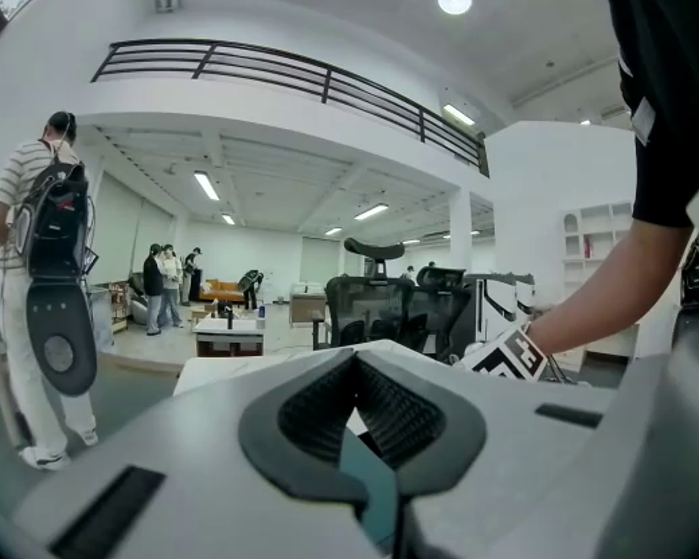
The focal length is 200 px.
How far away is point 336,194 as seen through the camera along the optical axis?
3.484 metres

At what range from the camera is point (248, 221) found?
5.074 meters

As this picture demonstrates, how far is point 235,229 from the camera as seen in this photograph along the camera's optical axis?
17.116 ft

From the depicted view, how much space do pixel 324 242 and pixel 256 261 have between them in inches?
84.00

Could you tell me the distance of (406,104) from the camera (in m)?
2.285

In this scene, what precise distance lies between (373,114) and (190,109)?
2066 millimetres

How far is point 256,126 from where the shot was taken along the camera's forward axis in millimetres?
1526

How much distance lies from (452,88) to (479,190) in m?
2.350

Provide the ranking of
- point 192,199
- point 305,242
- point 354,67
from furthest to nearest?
point 305,242, point 192,199, point 354,67

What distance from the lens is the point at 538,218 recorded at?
7.071 ft

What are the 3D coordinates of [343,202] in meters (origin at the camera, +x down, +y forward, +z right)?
(-1.622, 4.052, -0.132)

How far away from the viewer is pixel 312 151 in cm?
204.6

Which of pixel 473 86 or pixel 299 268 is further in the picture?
pixel 299 268

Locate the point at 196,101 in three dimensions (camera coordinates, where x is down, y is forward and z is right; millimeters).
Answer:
(-1609, 1193, -1457)

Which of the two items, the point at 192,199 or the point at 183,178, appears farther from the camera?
the point at 192,199

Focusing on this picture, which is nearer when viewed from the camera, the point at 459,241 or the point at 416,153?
the point at 416,153

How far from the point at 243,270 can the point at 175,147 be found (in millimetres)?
3953

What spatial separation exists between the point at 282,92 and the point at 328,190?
1.838m

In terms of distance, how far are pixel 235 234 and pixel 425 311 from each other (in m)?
5.557

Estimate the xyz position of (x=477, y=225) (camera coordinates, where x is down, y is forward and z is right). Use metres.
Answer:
(-1.347, 4.594, 3.338)

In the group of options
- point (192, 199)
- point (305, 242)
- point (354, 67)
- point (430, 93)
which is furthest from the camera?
point (305, 242)

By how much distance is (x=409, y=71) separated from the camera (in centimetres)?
237.2

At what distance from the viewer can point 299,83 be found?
1.684 m
